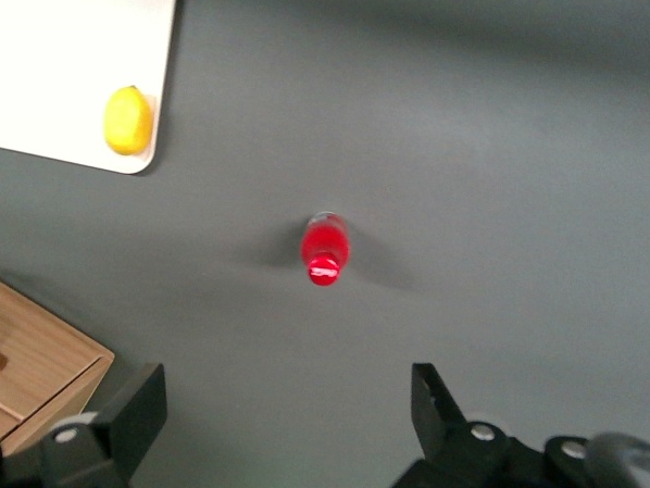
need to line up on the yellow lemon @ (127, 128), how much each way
Correction is 0.209 m to the left and 0.126 m up.
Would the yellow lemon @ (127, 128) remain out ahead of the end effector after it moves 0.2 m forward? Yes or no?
Yes.
